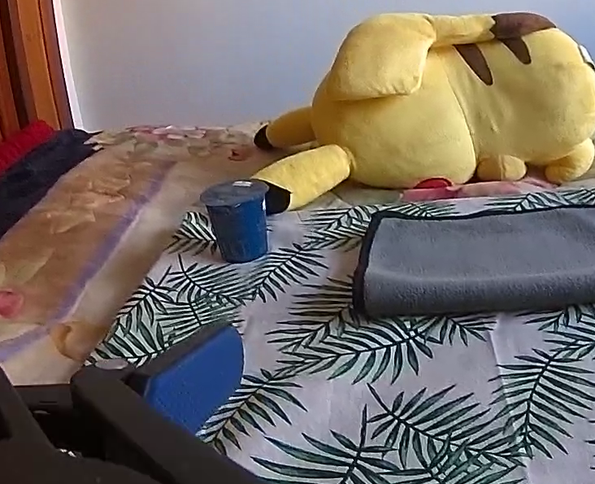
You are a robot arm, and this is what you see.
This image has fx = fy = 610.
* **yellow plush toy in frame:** yes
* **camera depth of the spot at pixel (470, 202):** 62.2 centimetres
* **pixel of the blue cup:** (235, 220)
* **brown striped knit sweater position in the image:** no brown striped knit sweater visible
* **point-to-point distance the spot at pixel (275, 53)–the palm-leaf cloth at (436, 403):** 149.2 centimetres
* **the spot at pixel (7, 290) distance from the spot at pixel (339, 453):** 39.9 centimetres
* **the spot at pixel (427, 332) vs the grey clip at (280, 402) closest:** not in frame
